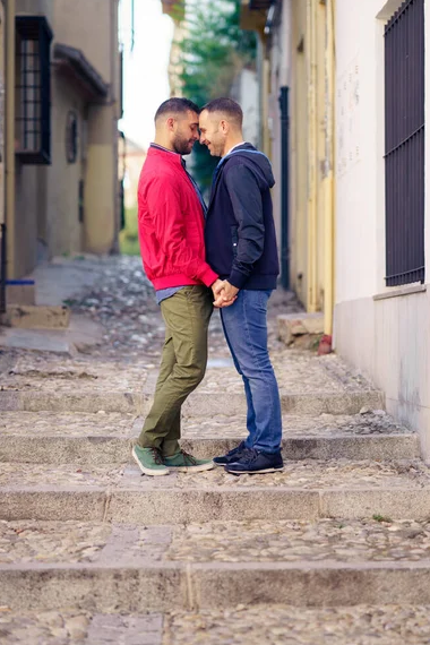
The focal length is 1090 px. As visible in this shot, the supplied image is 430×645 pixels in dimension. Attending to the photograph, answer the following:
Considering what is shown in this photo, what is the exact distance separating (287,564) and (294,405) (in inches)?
117

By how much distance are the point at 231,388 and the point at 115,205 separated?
58.0ft

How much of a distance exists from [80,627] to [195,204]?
2197 mm

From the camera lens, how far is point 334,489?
496cm

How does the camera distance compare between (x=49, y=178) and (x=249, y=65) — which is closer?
(x=49, y=178)

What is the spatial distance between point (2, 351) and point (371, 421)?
157 inches

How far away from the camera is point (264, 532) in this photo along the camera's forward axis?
4651mm

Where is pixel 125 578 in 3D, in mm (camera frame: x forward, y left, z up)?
(3985, 330, -939)

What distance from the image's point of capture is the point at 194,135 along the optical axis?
17.3ft

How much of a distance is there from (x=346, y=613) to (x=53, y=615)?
1.05 metres

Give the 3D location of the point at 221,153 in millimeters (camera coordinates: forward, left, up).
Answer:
(5321, -30, 828)

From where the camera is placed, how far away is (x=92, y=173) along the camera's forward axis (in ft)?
79.4

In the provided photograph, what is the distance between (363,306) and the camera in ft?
25.1

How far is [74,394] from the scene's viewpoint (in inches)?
280

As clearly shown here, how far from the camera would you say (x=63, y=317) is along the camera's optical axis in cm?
1125

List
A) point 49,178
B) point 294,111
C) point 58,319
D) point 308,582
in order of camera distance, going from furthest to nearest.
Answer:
point 49,178 → point 294,111 → point 58,319 → point 308,582

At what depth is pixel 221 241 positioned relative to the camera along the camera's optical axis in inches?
204

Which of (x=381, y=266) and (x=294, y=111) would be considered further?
(x=294, y=111)

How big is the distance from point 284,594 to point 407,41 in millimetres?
3724

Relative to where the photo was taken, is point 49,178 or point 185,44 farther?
point 185,44

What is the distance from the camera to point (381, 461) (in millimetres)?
5781

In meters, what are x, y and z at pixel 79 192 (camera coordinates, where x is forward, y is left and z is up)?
(23.09, 2.87, 2.75)

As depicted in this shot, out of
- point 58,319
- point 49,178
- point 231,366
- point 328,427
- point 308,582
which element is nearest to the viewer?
point 308,582
